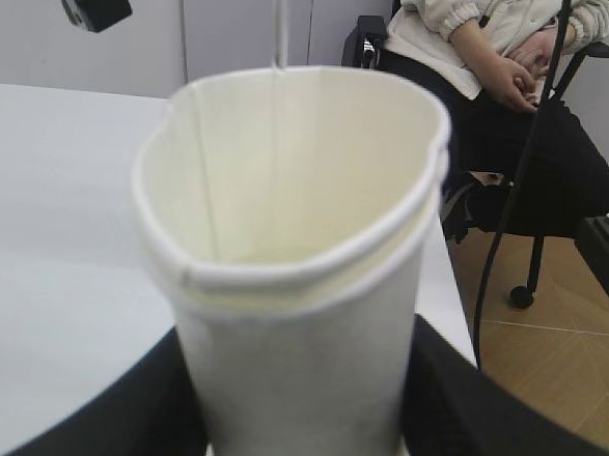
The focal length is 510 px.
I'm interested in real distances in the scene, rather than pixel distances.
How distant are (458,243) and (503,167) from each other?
0.36 m

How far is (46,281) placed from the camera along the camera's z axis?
0.33m

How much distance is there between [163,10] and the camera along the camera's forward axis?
1.29 m

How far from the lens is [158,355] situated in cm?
9.7

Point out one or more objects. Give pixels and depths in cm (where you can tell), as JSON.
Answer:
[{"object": "brown floor", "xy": [556, 369], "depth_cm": 118.4}, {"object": "person", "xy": [504, 66], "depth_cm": 107.3}, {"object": "black cable", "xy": [524, 161]}, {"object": "paper cup", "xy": [297, 296], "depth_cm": 7.2}]

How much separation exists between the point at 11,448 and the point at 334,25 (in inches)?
57.24

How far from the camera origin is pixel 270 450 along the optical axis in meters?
0.09

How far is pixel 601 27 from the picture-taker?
109.7 centimetres

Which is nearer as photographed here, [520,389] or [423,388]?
[423,388]

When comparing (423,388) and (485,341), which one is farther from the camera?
(485,341)

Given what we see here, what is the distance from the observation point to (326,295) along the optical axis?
0.244 feet

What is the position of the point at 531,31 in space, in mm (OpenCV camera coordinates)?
(489, -424, 1108)

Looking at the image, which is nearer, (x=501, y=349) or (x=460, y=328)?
(x=460, y=328)

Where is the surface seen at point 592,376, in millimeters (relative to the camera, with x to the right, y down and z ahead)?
(648, 334, 1175)

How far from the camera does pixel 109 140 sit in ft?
1.68

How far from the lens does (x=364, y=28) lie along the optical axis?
3.738ft

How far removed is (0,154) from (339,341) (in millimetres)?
489

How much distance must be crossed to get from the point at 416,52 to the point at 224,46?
0.61 meters
